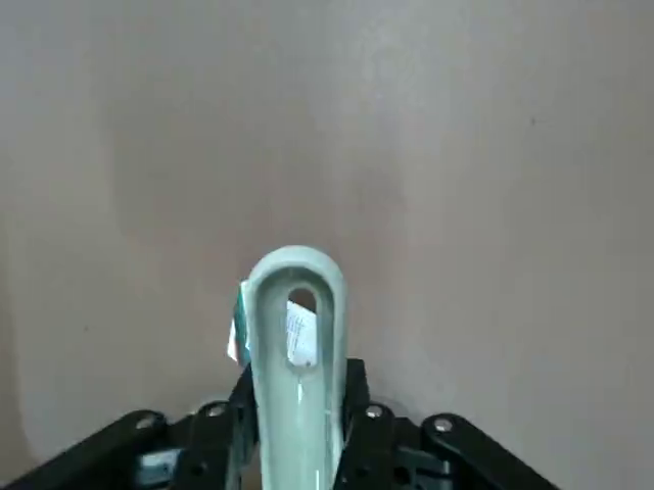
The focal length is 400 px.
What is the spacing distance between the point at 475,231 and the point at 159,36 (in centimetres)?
17.6

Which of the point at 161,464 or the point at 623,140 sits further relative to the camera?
the point at 623,140

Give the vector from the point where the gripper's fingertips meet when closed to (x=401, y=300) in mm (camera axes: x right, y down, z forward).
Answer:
(44, -26, 42)

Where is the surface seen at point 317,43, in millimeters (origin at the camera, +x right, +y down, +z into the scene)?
(-5, -96, 183)

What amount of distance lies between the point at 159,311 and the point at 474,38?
0.201 meters

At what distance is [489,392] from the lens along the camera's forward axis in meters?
0.202

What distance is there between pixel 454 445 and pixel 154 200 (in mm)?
169

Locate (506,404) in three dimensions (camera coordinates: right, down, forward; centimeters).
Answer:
(9.2, 8.0, 20.3)

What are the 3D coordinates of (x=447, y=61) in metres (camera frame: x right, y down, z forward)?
(0.055, -0.088, 0.183)

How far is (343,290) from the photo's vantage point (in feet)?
0.426

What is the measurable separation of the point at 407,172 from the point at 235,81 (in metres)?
0.092

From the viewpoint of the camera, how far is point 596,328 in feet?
0.646

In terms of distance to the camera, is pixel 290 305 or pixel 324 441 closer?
pixel 324 441

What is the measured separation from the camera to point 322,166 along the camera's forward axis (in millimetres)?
190

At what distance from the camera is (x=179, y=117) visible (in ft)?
0.620

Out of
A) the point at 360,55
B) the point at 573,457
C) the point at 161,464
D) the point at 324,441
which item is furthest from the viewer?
the point at 573,457

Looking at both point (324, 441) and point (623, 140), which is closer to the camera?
point (324, 441)

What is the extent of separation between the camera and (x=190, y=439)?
0.094 m

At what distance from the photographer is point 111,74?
18.7 cm

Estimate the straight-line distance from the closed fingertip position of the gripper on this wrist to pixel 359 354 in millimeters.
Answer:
52

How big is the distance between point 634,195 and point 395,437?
6.74 inches

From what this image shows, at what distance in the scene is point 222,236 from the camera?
19.6 centimetres

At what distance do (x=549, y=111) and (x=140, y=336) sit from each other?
229 millimetres

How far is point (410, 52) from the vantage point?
183 mm

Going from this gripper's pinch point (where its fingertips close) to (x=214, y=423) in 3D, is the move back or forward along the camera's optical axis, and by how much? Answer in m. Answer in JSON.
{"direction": "back", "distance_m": 0.053}

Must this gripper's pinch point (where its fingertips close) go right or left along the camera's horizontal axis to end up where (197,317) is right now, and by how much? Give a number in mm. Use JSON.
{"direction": "left", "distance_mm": 58}

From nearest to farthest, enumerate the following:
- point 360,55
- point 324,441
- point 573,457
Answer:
point 324,441 < point 360,55 < point 573,457
